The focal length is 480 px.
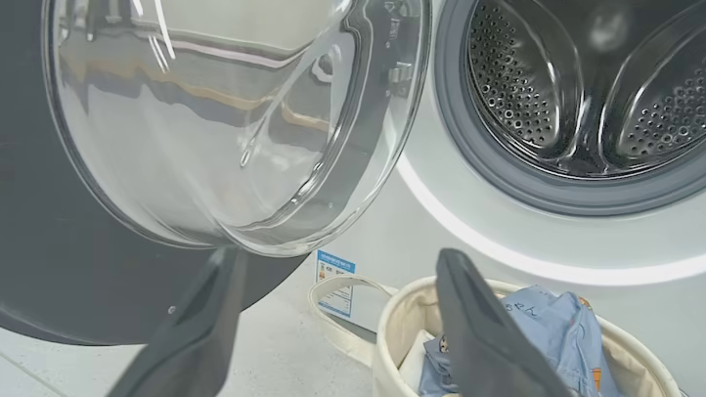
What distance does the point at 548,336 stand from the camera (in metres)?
0.513

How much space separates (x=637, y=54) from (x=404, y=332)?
56.6cm

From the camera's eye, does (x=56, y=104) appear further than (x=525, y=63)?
No

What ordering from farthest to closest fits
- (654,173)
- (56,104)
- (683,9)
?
1. (683,9)
2. (654,173)
3. (56,104)

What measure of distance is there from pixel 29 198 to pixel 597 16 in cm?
81.0

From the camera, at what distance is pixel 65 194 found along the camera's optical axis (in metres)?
0.275

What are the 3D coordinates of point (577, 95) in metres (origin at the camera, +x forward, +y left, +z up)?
(0.818, -0.383, 0.175)

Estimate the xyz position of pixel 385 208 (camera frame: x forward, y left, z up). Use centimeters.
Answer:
(66.8, -4.6, -1.6)

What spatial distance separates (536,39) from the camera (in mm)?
822

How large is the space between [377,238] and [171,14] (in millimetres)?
486

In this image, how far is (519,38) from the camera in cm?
83.7

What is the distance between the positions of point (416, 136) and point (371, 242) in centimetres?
18.3

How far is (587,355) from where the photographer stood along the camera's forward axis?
1.616ft

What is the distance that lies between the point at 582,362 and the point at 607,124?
1.537 feet

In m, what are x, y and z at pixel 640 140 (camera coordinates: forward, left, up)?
(0.772, -0.467, 0.094)

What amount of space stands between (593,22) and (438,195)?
0.411m

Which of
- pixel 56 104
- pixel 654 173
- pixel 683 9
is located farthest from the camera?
pixel 683 9

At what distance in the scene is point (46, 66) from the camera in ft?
0.807

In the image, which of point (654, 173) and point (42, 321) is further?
point (654, 173)

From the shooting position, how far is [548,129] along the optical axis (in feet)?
2.853

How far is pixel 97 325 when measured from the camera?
0.326 metres

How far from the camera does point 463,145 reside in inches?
23.37
